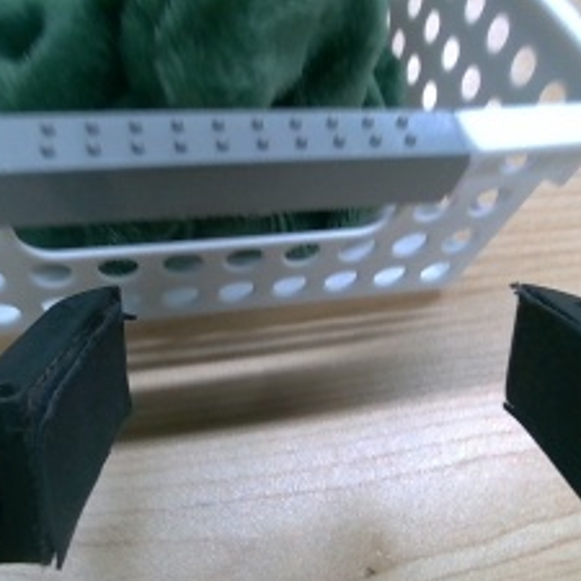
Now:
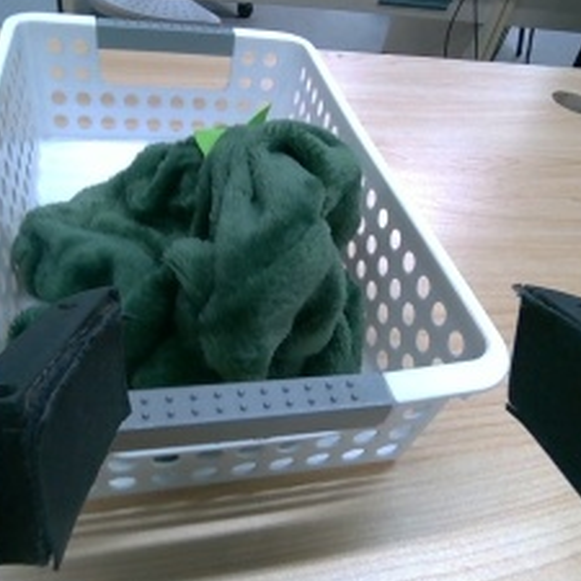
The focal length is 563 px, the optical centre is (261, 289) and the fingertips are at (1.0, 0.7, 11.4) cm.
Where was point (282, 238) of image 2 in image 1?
out of view
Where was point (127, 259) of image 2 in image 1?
[63, 3]
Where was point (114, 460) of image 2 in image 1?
[43, 272]
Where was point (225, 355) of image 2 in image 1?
[196, 81]
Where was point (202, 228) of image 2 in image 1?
out of view
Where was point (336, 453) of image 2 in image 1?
[367, 272]
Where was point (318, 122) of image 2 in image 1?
out of view
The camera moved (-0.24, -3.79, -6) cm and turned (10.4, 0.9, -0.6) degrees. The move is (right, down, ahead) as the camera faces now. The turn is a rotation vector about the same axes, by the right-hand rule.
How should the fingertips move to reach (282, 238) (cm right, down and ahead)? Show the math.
In image 1: out of view, so can't triangulate
Estimated depth ≈ 17.2 cm
Right of the camera = (x - centre x) × depth / focal length = (282 - 261) × 17.2 / 563 = 0.6 cm
Down from the camera = (y - centre y) × depth / focal length = (238 - 289) × 17.2 / 563 = -1.6 cm
Offset = (right, down, depth) - fingertips = (0.6, -1.6, 17.2) - (1.0, 0.7, 11.4) = (-0.4, -2.3, 5.8) cm
Between the fingers? no
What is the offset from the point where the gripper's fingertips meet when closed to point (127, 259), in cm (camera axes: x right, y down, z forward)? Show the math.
In image 1: (63, 3)
Lens distortion: small
Corrected for the turn = (63, 3) rotated by (-10.4, -0.9, 0.6) degrees = (70, 119)
Shift in y = 119 - 259 = -140 px
Pixels from centre = 119 - 289 = -170 px
Depth = (focal length × move down - pixels from centre × move ahead) / shift = (563 × (-3.79) - (-170) × (-6)) / (-140) = (-2133.77 - 1020) / (-140) = -3153.77 / (-140) = 22.5 cm
Right of the camera = (x - centre x) × depth / focal length = (127 - 261) × 22.5 / 563 = -5.4 cm
Down from the camera = (y - centre y) × depth / focal length = (259 - 289) × 22.5 / 563 = -1.2 cm
Offset = (right, down, depth) - fingertips = (-5.4, -1.2, 22.5) - (1.0, 0.7, 11.4) = (-6.4, -1.9, 11.1) cm
Between the fingers? no
